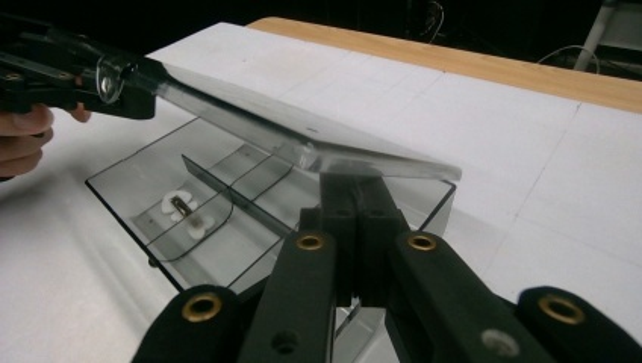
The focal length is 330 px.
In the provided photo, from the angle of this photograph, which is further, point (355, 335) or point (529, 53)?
point (529, 53)

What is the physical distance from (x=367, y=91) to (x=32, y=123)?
261mm

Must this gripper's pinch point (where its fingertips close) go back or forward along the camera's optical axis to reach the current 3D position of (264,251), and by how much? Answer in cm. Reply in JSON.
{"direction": "forward", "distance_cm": 8.8}

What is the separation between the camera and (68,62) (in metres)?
0.23

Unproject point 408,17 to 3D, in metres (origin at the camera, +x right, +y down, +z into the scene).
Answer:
(0.411, -0.770, 1.537)

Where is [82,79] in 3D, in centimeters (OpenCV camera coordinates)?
(-14.6, -6.2, 20.0)

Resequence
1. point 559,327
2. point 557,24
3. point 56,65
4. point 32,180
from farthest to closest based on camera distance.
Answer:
point 557,24
point 32,180
point 56,65
point 559,327

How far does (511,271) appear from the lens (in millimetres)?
172

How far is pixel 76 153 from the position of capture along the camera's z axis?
1.021 ft

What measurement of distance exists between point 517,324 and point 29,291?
26.3 cm

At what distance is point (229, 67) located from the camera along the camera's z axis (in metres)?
0.41

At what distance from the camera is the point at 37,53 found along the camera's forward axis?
0.712 ft

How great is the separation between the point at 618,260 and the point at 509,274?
56 millimetres

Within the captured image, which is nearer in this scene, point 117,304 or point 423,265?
point 423,265

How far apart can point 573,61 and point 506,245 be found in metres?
1.56

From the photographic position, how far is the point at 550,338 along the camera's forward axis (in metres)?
0.05

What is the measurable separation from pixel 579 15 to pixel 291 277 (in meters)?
1.64

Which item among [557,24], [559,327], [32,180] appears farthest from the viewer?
[557,24]

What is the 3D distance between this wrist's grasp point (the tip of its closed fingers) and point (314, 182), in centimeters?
12.9

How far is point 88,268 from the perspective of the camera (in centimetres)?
20.9

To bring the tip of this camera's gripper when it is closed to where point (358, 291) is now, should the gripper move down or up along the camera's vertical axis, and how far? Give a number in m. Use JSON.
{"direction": "down", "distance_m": 0.020}

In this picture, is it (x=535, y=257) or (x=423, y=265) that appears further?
(x=535, y=257)

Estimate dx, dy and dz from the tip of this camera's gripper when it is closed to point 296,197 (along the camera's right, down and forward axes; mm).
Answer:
(-26, 5, 119)

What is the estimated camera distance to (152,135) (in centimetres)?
31.9

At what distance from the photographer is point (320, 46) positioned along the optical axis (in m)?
0.42

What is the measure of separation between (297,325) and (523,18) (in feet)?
5.43

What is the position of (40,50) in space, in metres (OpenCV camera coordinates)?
(-0.186, -0.087, 0.217)
